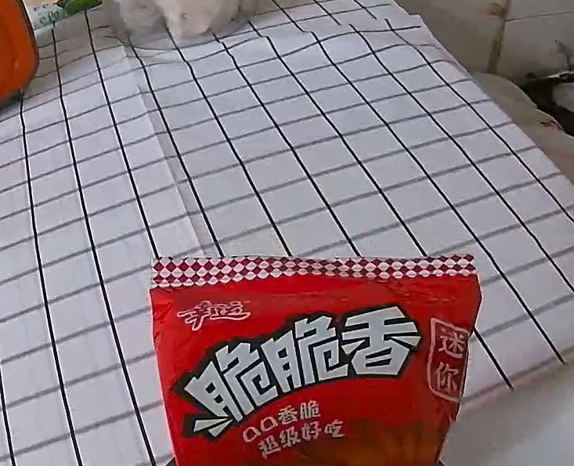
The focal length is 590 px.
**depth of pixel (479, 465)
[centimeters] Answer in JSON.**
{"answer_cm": 32.8}

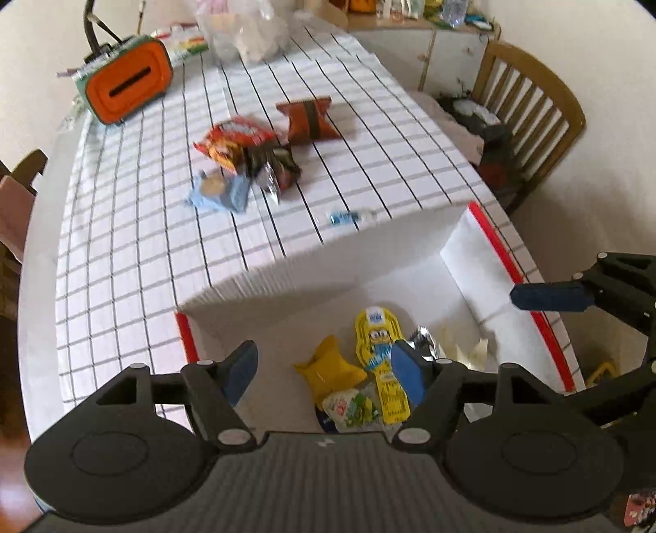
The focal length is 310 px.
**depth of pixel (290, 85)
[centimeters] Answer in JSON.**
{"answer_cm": 51.0}

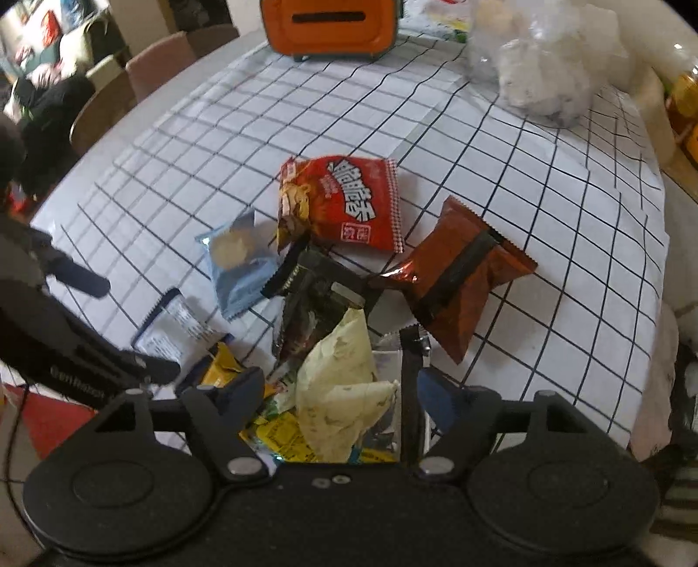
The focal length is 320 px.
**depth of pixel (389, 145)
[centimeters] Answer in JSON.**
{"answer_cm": 30.9}

